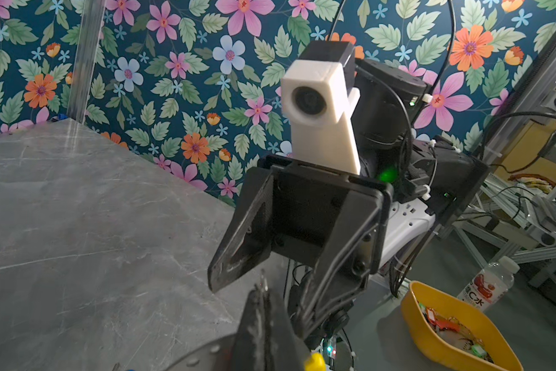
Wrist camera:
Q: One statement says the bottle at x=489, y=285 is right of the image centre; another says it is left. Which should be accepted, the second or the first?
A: the first
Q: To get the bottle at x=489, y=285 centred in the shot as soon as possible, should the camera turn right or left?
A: right
